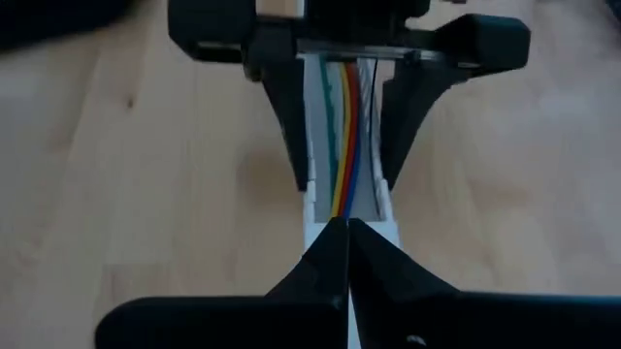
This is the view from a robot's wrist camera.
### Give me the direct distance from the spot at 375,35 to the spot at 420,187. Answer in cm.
12.0 cm.

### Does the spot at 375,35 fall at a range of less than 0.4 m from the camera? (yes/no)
Yes.

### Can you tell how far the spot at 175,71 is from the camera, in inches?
11.2 in.

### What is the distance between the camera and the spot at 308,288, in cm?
6.1 cm.

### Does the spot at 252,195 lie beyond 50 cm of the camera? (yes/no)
No.

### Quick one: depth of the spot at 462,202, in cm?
23.8 cm.

